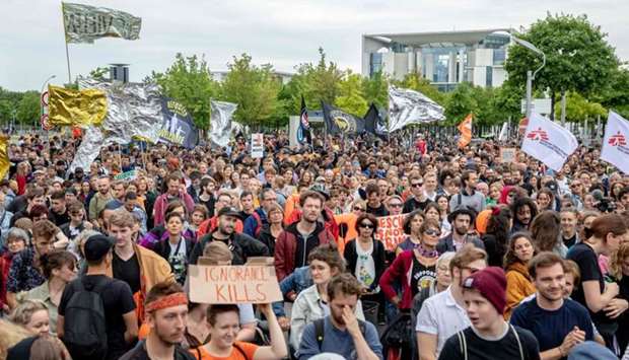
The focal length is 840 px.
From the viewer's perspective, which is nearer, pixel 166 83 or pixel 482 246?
pixel 482 246

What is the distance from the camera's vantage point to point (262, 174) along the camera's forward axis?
53.1 ft

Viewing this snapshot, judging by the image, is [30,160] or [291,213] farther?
[30,160]

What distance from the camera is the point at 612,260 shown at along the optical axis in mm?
5934

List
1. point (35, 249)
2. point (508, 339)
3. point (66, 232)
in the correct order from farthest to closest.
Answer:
point (66, 232), point (35, 249), point (508, 339)

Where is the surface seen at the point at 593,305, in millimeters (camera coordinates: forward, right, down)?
(5664, 1891, 851)

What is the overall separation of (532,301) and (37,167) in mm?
16691

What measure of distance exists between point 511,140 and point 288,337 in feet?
176

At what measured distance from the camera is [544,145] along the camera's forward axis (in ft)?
50.8

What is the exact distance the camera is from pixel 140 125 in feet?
62.0

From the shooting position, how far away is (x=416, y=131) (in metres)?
63.9

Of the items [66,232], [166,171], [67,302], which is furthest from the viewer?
[166,171]

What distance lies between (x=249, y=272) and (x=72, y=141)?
1300 inches

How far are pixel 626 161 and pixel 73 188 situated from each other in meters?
8.87

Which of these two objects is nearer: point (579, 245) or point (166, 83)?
point (579, 245)

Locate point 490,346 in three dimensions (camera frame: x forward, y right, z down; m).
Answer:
(4.03, 0.85, 0.80)

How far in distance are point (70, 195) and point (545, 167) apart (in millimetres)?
12361

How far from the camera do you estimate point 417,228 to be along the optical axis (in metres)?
8.70

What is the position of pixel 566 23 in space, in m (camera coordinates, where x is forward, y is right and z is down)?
(38.78, 11.68, -7.24)

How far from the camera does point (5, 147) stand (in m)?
12.9

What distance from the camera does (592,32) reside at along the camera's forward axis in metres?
38.5

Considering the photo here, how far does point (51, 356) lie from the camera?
3.73 metres

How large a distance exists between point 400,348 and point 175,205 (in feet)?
10.4
